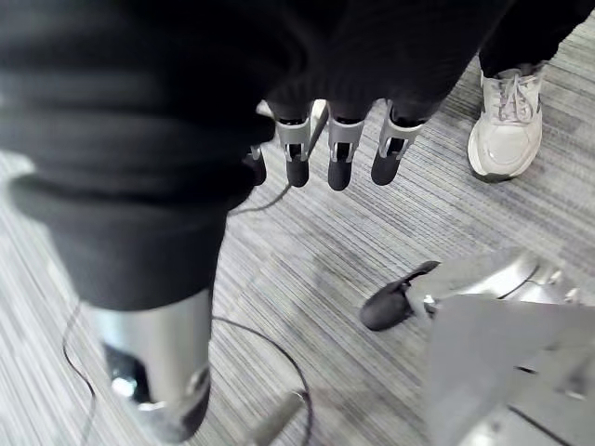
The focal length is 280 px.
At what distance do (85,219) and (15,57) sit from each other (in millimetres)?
27

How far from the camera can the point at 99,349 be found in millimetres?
740

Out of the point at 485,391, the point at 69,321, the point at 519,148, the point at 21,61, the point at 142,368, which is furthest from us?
the point at 69,321

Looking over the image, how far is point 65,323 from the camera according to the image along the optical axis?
800 mm

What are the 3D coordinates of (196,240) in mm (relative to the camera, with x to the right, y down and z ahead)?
(-21, 1, 62)

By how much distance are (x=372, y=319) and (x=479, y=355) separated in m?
0.367

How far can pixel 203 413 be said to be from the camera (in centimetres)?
9.8

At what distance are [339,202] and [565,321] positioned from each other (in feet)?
1.622

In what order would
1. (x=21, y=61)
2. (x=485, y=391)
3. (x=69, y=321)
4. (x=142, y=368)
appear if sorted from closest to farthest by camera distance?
(x=21, y=61), (x=142, y=368), (x=485, y=391), (x=69, y=321)

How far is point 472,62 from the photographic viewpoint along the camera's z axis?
0.608 metres

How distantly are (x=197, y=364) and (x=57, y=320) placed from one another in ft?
3.293

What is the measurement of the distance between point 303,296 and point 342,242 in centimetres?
14.6

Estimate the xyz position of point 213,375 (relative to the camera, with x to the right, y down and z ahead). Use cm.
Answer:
(-17.6, 32.9, 64.8)

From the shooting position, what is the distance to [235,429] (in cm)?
60.7

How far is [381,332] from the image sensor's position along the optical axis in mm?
551

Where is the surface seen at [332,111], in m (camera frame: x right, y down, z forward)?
(0.020, -0.056, 0.129)

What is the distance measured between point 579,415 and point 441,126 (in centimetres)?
60.3

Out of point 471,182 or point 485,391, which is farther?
point 471,182

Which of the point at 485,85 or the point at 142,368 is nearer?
the point at 142,368

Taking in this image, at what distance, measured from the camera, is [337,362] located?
1.857 ft

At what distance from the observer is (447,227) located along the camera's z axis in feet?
1.809

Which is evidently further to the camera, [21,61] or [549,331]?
[549,331]

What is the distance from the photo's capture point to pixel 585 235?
479 mm
